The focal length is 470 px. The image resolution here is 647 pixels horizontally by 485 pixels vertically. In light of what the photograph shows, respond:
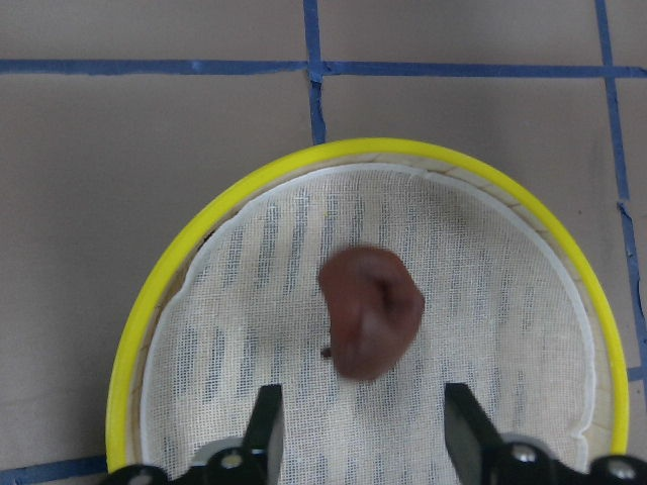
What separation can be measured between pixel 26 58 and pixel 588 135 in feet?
1.30

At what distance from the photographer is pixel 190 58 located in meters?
0.30

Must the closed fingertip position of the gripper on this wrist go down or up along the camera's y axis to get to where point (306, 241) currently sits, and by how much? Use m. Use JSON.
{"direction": "up", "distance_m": 0.059}

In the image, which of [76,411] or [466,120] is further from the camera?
[466,120]

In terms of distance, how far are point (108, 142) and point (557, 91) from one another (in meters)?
0.33

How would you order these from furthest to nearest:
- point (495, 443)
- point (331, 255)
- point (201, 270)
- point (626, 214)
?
1. point (626, 214)
2. point (331, 255)
3. point (201, 270)
4. point (495, 443)

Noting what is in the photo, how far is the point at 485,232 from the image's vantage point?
23.1 cm

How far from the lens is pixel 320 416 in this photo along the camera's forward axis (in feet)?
0.73

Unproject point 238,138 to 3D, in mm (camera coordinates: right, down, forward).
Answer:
(-58, -69, 307)

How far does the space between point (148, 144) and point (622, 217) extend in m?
0.35

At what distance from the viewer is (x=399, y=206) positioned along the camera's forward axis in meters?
0.23

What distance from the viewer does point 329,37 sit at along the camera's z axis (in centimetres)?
32.6

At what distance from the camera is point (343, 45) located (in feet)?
1.07

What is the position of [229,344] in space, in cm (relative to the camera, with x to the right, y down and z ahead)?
(-4.4, 4.6, 21.6)

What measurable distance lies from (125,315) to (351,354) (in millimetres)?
149

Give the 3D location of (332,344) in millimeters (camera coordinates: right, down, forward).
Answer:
(3, 47, 222)

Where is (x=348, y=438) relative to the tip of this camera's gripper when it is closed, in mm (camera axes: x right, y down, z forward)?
(-2, 36, 65)

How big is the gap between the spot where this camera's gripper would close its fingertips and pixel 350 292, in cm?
6.5

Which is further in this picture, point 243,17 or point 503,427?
point 243,17

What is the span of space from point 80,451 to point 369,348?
188mm

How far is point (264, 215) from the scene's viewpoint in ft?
0.69

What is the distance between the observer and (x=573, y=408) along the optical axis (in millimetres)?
229

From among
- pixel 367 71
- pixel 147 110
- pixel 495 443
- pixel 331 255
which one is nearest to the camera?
pixel 495 443

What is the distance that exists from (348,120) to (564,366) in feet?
0.66

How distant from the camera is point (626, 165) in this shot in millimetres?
372

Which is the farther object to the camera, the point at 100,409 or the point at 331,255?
the point at 100,409

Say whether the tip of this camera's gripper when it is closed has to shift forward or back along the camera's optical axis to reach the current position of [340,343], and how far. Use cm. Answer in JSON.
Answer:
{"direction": "forward", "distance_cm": 5.8}
